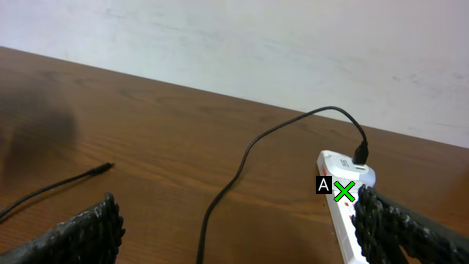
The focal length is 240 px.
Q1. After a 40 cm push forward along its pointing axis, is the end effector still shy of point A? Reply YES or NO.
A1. NO

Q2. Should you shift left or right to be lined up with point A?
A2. right

